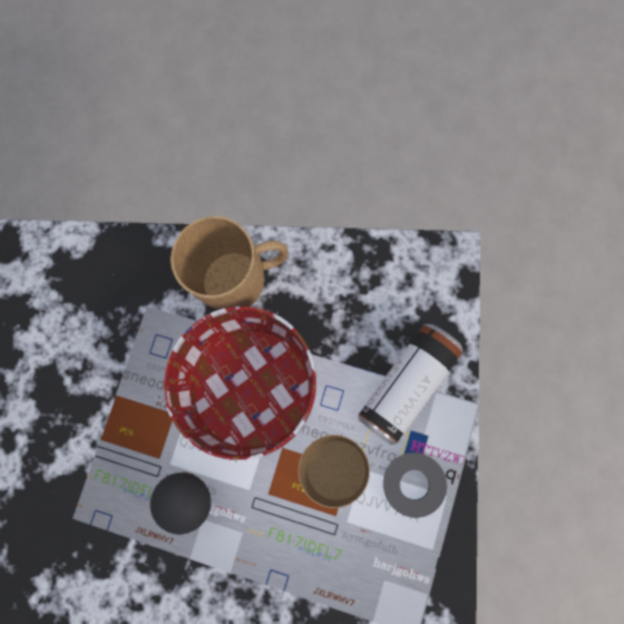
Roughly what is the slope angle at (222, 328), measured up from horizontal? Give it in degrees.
78 deg
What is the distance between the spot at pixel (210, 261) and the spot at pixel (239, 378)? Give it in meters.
0.15 meters
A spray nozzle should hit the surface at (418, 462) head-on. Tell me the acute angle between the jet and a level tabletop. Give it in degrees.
90 deg
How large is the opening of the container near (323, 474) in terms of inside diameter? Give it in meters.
0.07 meters
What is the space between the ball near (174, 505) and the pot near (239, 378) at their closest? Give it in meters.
0.03 meters
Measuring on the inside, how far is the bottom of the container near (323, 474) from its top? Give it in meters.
0.05 meters
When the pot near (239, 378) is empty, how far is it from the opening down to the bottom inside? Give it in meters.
0.07 meters
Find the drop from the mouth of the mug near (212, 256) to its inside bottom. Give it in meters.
0.11 meters
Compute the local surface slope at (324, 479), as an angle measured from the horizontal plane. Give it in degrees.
0 deg
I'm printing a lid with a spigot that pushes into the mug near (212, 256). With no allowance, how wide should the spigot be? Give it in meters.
0.08 meters
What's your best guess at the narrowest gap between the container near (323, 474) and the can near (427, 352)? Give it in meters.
0.02 meters
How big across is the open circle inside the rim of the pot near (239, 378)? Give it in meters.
0.16 meters
